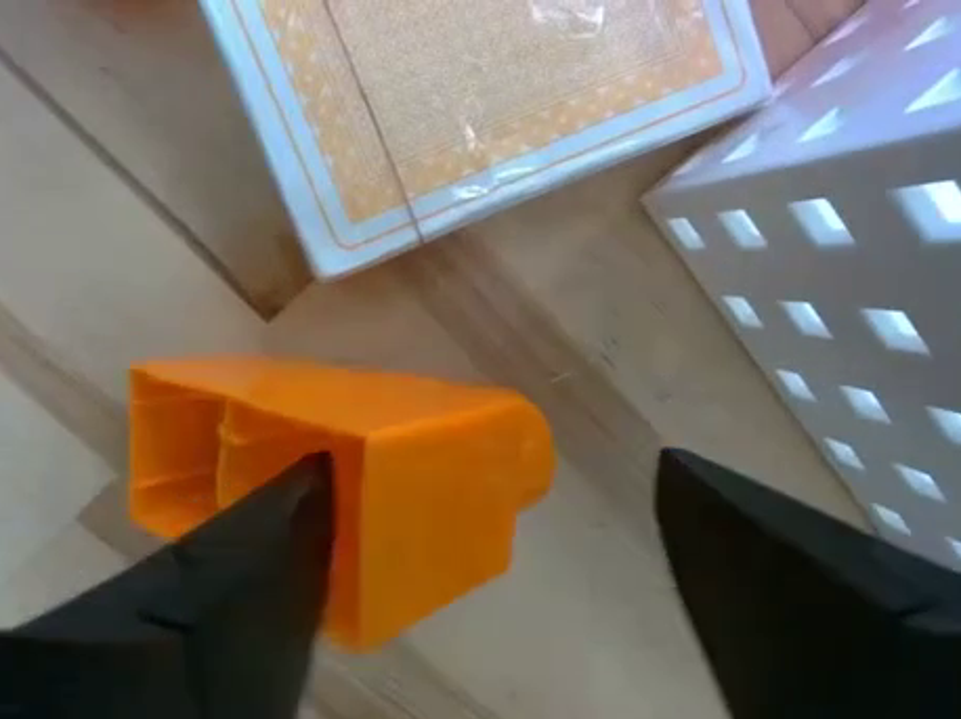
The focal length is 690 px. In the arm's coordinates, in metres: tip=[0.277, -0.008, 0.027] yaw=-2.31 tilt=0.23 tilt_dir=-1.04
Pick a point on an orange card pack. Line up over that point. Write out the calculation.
Orange card pack: at (473, 95)
Going straight down, the gripper lands at: (512, 492)
Error right in the picture ≈ -0.005 m
Error up in the picture ≈ 0.065 m
Picture right, in the arm's axes = (cos(yaw), sin(yaw)) = (cos(-2.31), sin(-2.31)) = (-0.674, -0.739)
Picture up, in the arm's axes = (-sin(yaw), cos(yaw)) = (0.739, -0.674)
Move = error right * picture right + error up * picture up = -0.005 * (-0.674, -0.739) + 0.065 * (0.739, -0.674) = (0.051, -0.040) m
New position = tip + move = (0.277, -0.008) + (0.051, -0.040) = (0.328, -0.048) m
Distance to move = sqrt(0.051^2 + (-0.040)^2) = 0.065 m
Lined up before moving (within 0.02 m)? 0.065 >= 0.02, so no
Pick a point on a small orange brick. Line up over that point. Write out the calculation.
Small orange brick: at (389, 493)
Going straight down, the gripper lands at: (512, 492)
Error right in the picture ≈ -0.020 m
Error up in the picture ≈ 0.005 m
Picture right, in the arm's axes = (cos(yaw), sin(yaw)) = (cos(-2.31), sin(-2.31)) = (-0.674, -0.739)
Picture up, in the arm's axes = (-sin(yaw), cos(yaw)) = (0.739, -0.674)
Move = error right * picture right + error up * picture up = -0.020 * (-0.674, -0.739) + 0.005 * (0.739, -0.674) = (0.017, 0.011) m
New position = tip + move = (0.277, -0.008) + (0.017, 0.011) = (0.294, 0.003) m
Distance to move = sqrt(0.017^2 + 0.011^2) = 0.02025 m
Lined up before moving (within 0.02 m)? 0.02025 >= 0.02, so no
